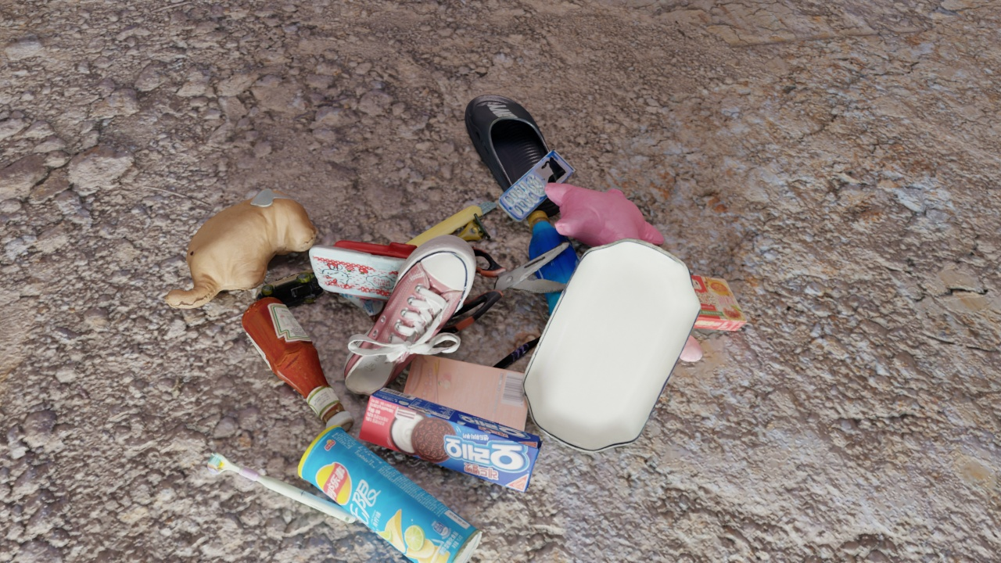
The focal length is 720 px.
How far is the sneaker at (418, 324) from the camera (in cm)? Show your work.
Edge pixels: (467, 242), (357, 394)
Real size across the view ≈ 22.3 cm
Size in the image = √((467 - 357)² + (394 - 242)²) = 188 px
Distance from the camera = focal length · real size / size in the image = 720 · 22.3 / 188 = 85.4 cm
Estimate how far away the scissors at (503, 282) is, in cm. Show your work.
Edge pixels: (440, 331), (569, 242)
Real size across the view ≈ 21.2 cm
Size in the image = √((569 - 440)² + (331 - 242)²) = 157 px
Distance from the camera = focal length · real size / size in the image = 720 · 21.2 / 157 = 97.2 cm
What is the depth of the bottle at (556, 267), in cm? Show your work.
Edge pixels: (537, 209), (549, 312)
Real size across the view ≈ 14.4 cm
Size in the image = √((549 - 537)² + (312 - 209)²) = 104 px
Distance from the camera = focal length · real size / size in the image = 720 · 14.4 / 104 = 99.7 cm
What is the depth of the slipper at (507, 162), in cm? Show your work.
Edge pixels: (483, 95), (549, 217)
Real size across the view ≈ 21.9 cm
Size in the image = √((549 - 483)² + (217 - 95)²) = 139 px
Distance from the camera = focal length · real size / size in the image = 720 · 21.9 / 139 = 113.4 cm
